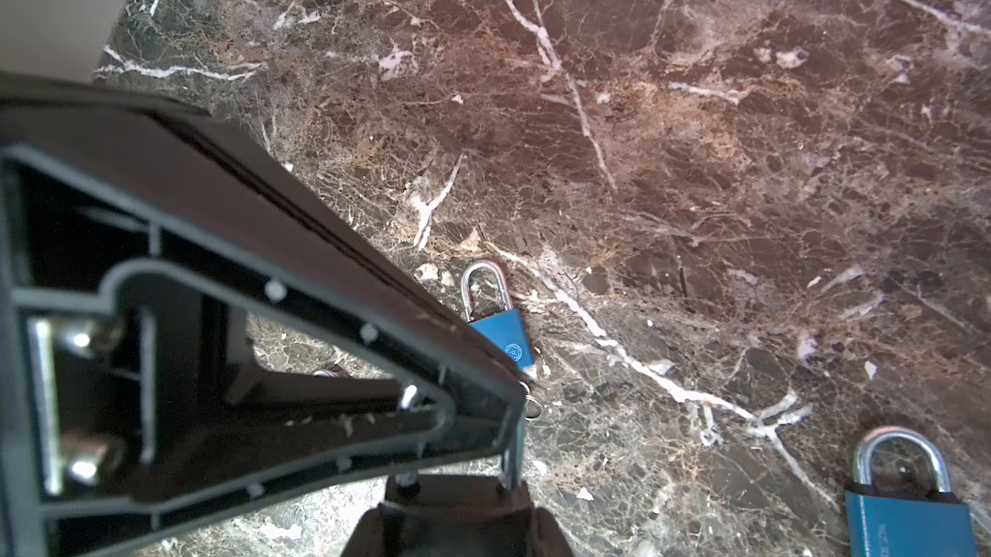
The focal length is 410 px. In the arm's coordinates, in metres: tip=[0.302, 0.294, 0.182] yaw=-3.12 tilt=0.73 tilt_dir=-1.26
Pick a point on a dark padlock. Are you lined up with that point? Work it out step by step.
Dark padlock: at (453, 550)
Where the gripper would land if it went straight down: (447, 531)
Offset right in the picture ≈ 0.005 m
Offset up in the picture ≈ 0.000 m
Picture right, in the arm's axes = (cos(yaw), sin(yaw)) = (cos(-3.12), sin(-3.12)) = (-1.000, -0.022)
Picture up, in the arm's axes = (-sin(yaw), cos(yaw)) = (0.022, -1.000)
Move = offset right × picture right + offset up × picture up = 0.005 × (-1.000, -0.022) + 0.000 × (0.022, -1.000) = (-0.005, 0.000) m
Target = tip + move = (0.302, 0.294) + (-0.005, 0.000) = (0.297, 0.294) m
Distance to move = √((-0.005)² + 0.000²) = 0.005 m
Lined up (within 0.02 m)? 0.005 < 0.02, so yes
